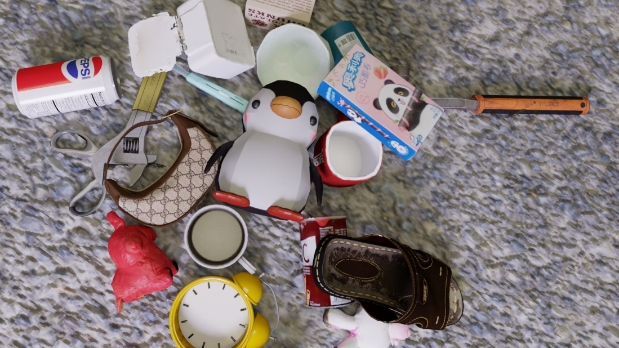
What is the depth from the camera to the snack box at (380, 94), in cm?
69.3
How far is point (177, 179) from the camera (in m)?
0.688
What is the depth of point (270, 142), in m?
0.637
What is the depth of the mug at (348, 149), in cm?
73.7
